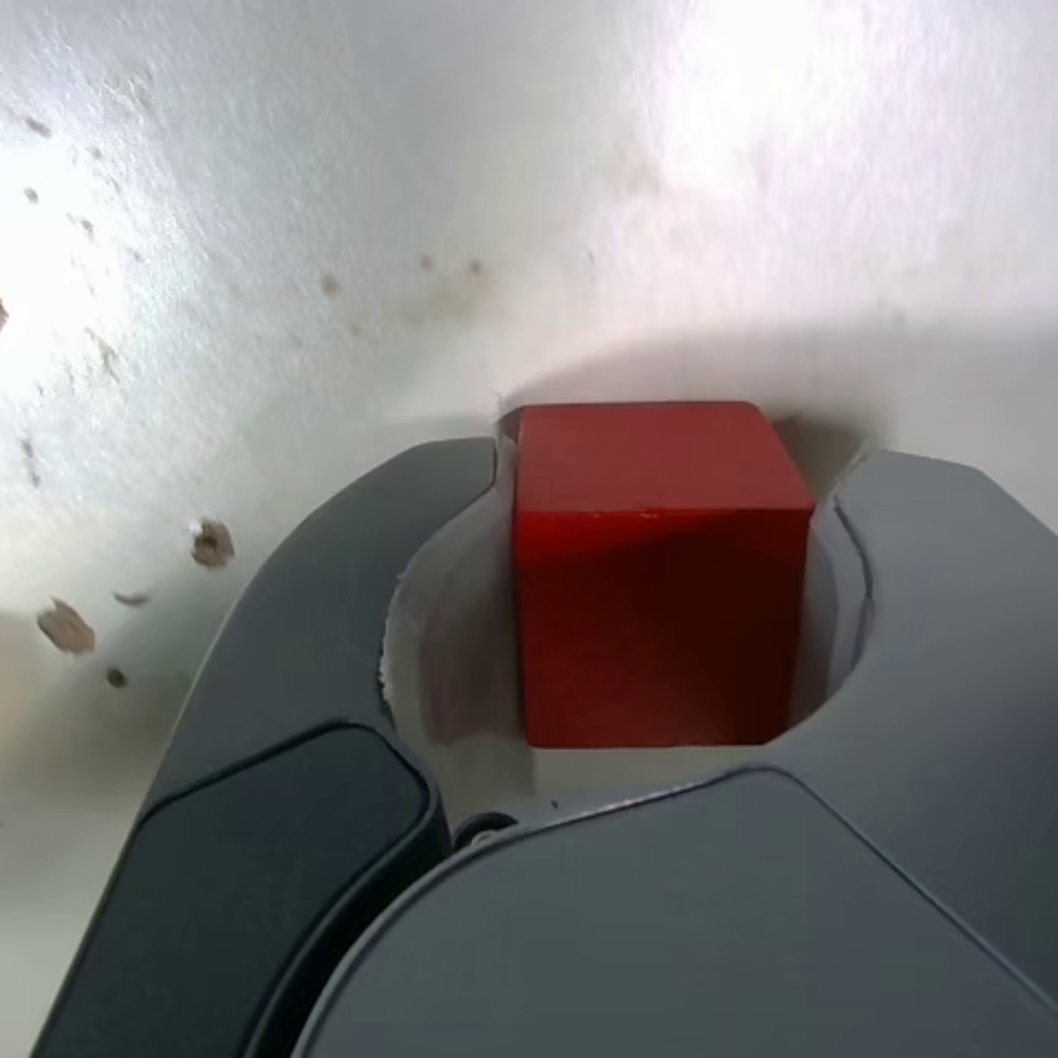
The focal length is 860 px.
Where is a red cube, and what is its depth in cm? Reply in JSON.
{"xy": [660, 574], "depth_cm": 11.0}
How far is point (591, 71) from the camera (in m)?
0.123
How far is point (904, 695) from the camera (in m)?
0.068
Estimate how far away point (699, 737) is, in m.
0.119
